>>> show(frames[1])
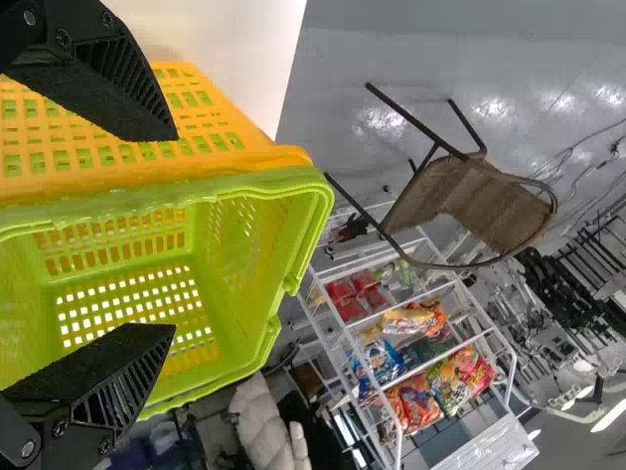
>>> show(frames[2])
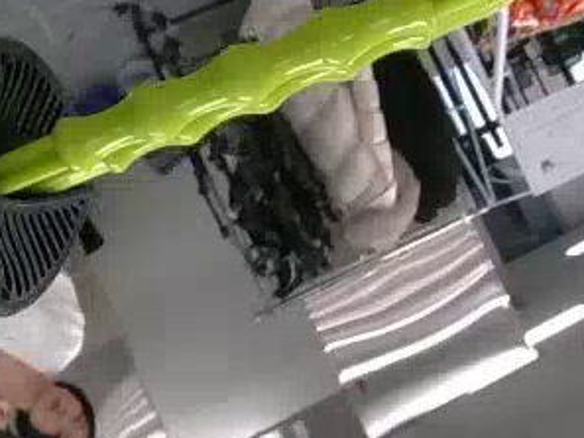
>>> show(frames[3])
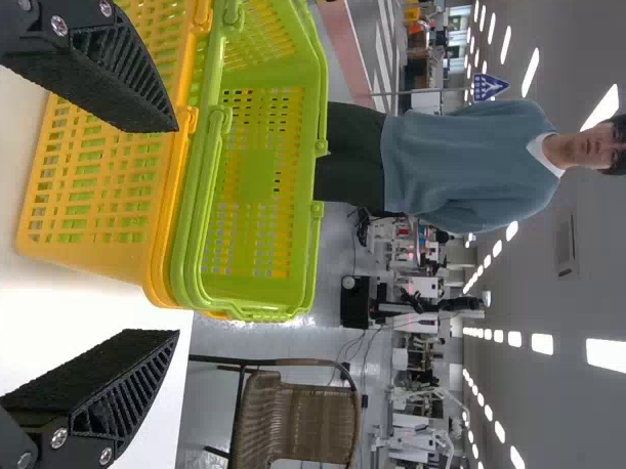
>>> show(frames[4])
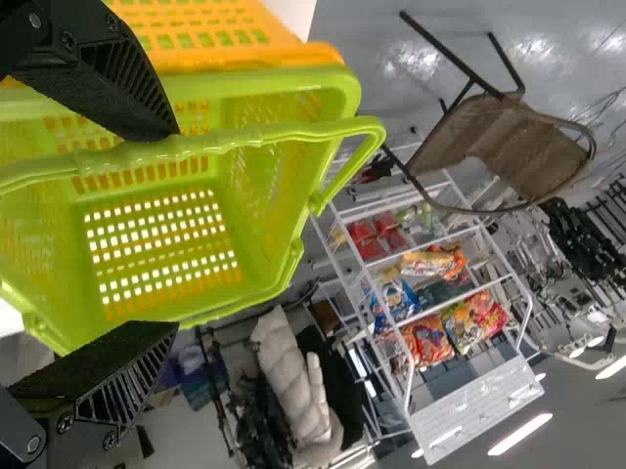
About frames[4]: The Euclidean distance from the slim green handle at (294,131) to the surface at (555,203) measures 14.8 feet.
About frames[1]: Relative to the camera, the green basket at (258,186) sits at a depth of 0.8 feet.
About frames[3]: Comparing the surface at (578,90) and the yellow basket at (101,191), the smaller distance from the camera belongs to the yellow basket at (101,191).
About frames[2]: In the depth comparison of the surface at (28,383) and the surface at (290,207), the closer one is the surface at (28,383).
